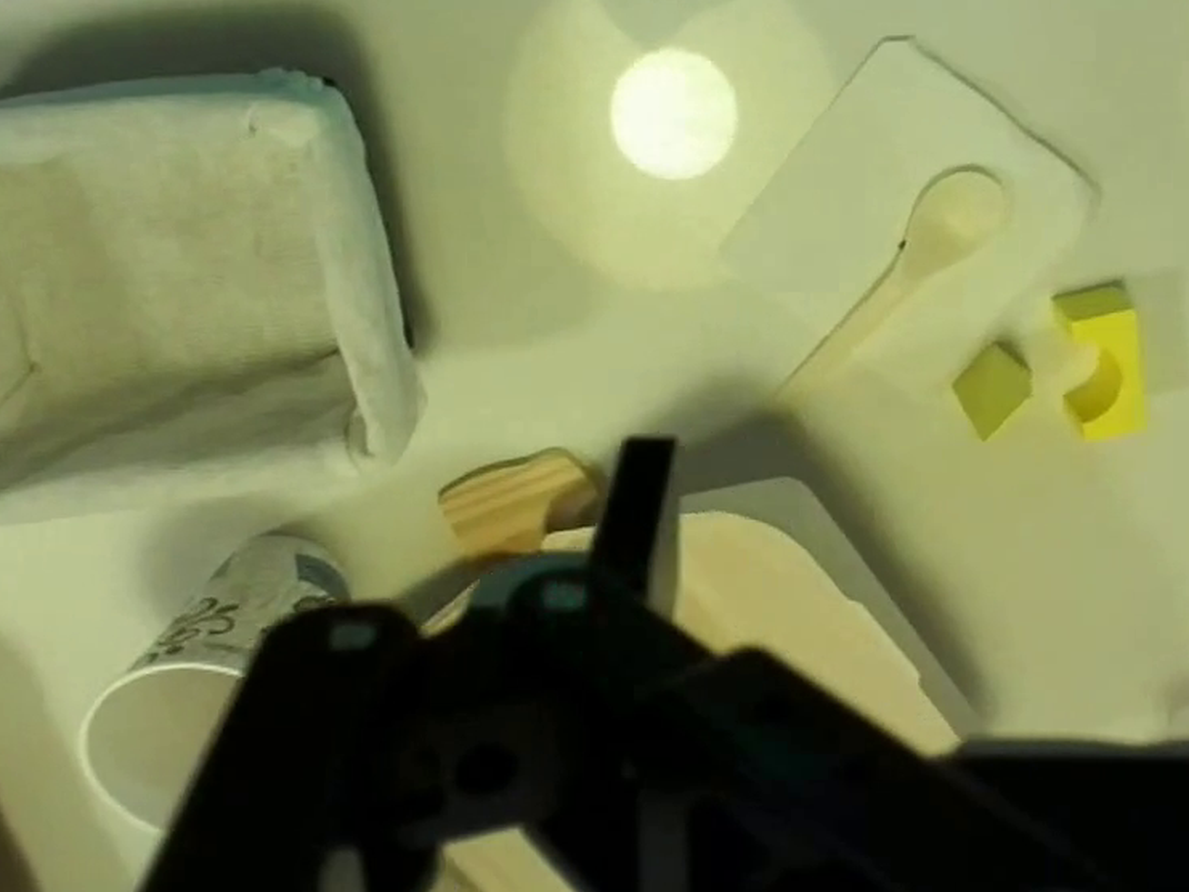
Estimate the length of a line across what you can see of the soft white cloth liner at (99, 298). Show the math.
Real span ≈ 14.6 cm
Edge pixels: (64, 94), (135, 505)
Span in the image = √((135 - 64)² + (505 - 94)²) = 417 px
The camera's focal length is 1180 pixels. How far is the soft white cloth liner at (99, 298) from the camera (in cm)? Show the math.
Distance = focal length · real span / span in the image = 1180 · 14.6 / 417 = 41.3 cm
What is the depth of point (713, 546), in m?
0.543
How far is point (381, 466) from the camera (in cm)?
42.9
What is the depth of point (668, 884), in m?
0.099
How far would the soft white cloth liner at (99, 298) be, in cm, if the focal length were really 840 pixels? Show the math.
Distance = focal length · real span / span in the image = 840 · 14.6 / 417 = 29.4 cm
